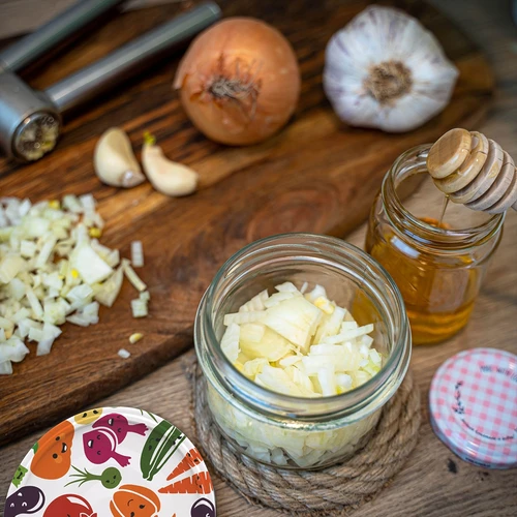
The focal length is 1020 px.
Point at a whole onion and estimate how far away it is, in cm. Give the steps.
Location: (239, 81)
Edge pixels: (226, 143), (252, 19)
Span in pixels = sqrt((252 - 226)^2 + (143 - 19)^2) = 127 px
Real span: about 6.9 cm
Depth = focal length * real span / span in pixels = 1020 * 6.9 / 127 = 55.4 cm
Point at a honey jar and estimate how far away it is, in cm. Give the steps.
Location: (431, 248)
Edge pixels: (404, 153), (454, 333)
Span in pixels = sqrt((454 - 404)^2 + (333 - 153)^2) = 187 px
Real span: about 8.8 cm
Depth = focal length * real span / span in pixels = 1020 * 8.8 / 187 = 48.0 cm
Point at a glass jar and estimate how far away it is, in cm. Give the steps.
Location: (290, 414)
Edge pixels: (283, 465), (318, 236)
Span in pixels = sqrt((318 - 283)^2 + (465 - 236)^2) = 232 px
Real span: about 10.1 cm
Depth = focal length * real span / span in pixels = 1020 * 10.1 / 232 = 44.4 cm
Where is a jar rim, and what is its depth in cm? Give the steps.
Location: (290, 400)
Edge pixels: (196, 315), (407, 361)
Span in pixels = sqrt((407 - 196)^2 + (361 - 315)^2) = 216 px
Real span: about 8.9 cm
Depth = focal length * real span / span in pixels = 1020 * 8.9 / 216 = 42.0 cm
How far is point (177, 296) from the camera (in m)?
0.51
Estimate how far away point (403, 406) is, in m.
0.48
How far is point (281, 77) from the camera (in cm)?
55.1
